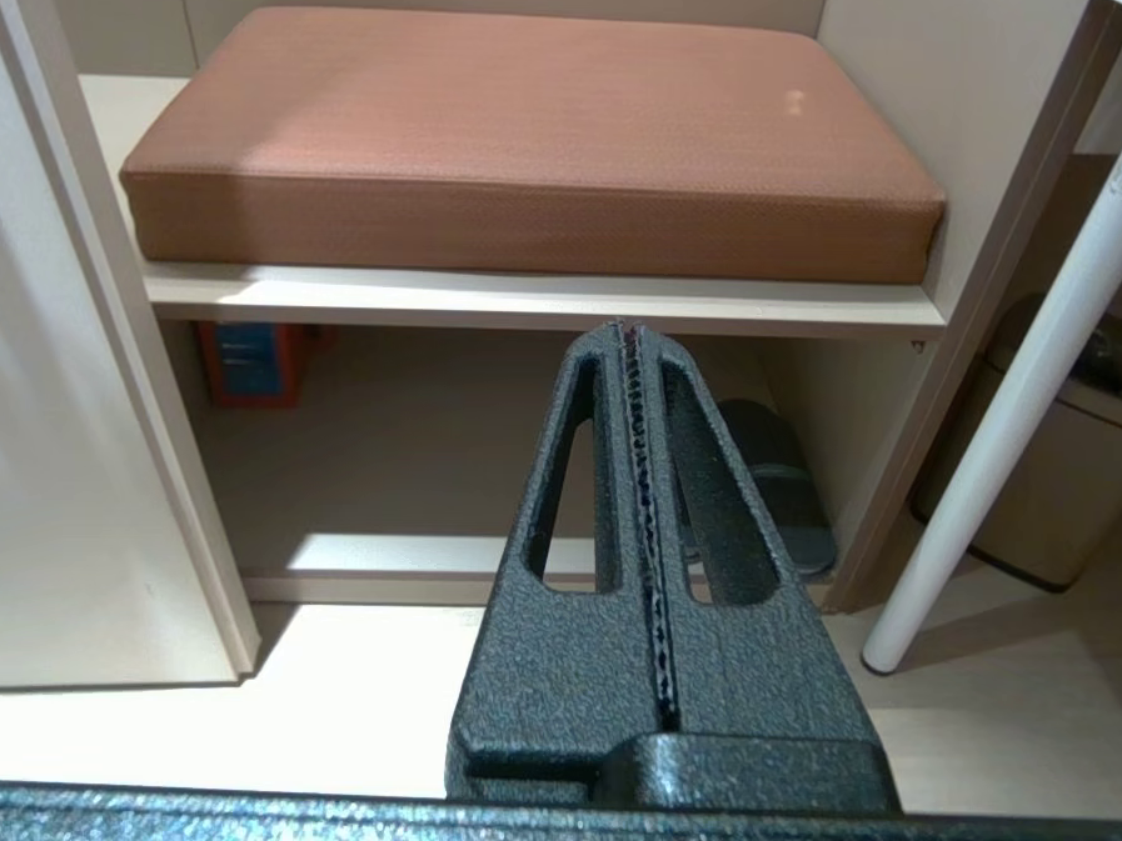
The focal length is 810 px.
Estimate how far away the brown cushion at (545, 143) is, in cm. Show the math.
Real span: about 68.2 cm
Endpoints: (148, 131), (909, 154)
Apparent span = sqrt((909 - 148)^2 + (154 - 131)^2) = 761 px
Depth = focal length * real span / apparent span = 810 * 68.2 / 761 = 72.6 cm
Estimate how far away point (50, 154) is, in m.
0.49
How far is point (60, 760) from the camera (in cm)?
79.8
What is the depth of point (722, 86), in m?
0.84
